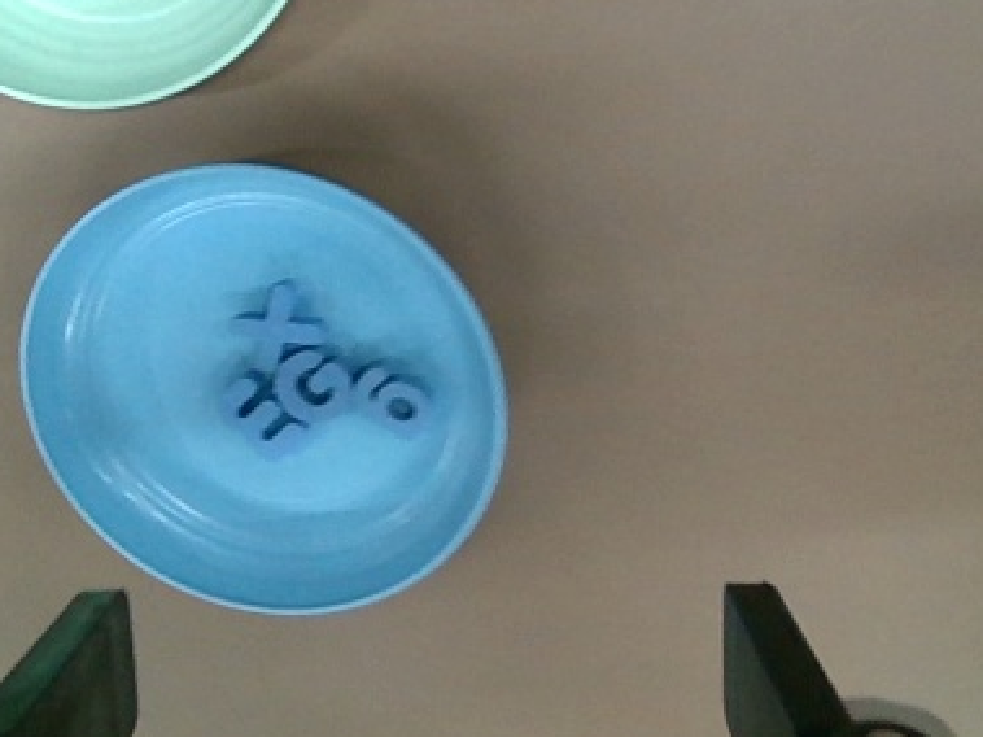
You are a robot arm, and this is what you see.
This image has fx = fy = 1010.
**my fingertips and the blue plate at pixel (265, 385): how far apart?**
26.9 cm

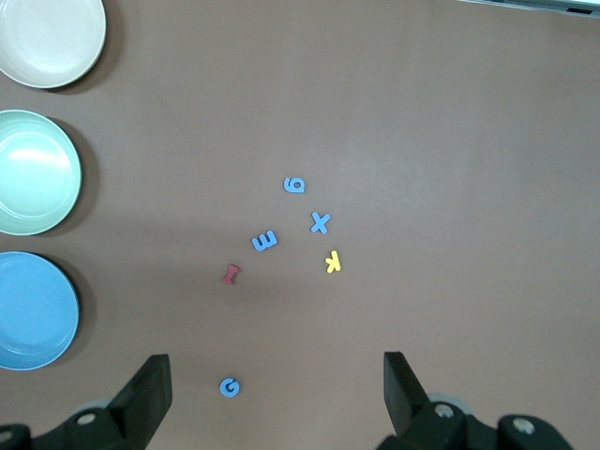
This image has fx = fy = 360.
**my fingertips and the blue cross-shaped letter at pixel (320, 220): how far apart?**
43.3 cm

